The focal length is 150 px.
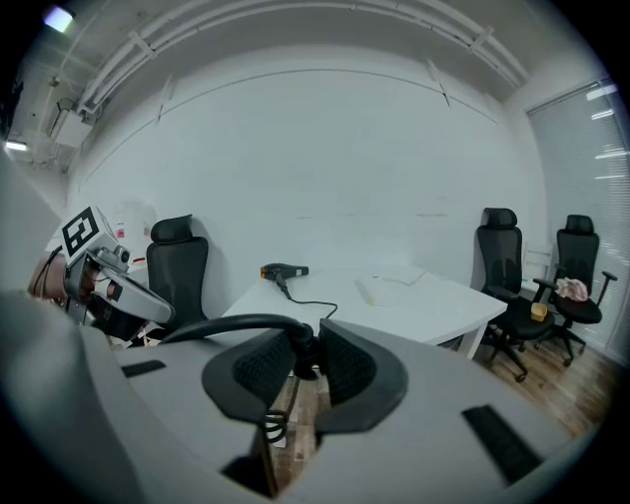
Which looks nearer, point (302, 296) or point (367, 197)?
point (302, 296)

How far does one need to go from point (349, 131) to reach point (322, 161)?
0.264 m

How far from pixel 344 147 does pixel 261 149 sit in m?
0.488

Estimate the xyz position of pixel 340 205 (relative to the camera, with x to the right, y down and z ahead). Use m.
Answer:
(0.144, -0.259, 0.804)

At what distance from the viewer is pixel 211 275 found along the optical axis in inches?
33.81

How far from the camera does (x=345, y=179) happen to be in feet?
2.564

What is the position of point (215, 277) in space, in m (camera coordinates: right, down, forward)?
(-0.642, 0.171, 0.861)

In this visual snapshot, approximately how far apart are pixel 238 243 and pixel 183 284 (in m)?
0.411

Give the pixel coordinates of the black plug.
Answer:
(307, 357)

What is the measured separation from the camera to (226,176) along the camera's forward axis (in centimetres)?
76.7

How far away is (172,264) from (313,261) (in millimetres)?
855

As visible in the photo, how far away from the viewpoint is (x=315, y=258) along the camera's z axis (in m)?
0.848

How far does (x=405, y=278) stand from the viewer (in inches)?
24.77

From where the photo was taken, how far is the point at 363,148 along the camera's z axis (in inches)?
29.62

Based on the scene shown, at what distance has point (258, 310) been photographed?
450mm

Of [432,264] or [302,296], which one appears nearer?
[302,296]

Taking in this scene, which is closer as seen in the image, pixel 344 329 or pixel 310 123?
pixel 344 329

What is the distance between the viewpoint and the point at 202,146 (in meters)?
0.727
